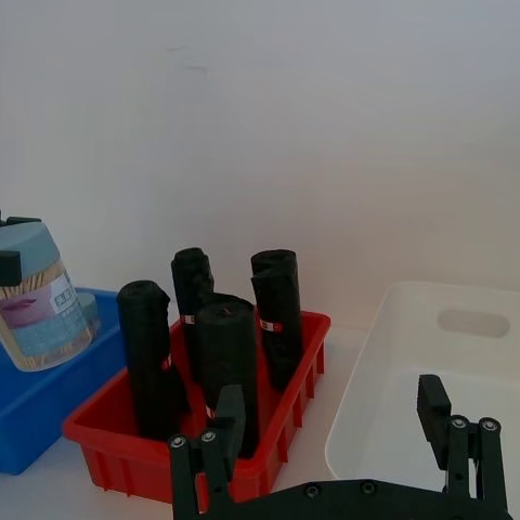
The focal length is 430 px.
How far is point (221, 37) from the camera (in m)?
0.524
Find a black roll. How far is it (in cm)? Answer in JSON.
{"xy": [160, 401], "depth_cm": 39.8}
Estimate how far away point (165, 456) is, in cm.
31.9
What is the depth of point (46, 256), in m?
0.244
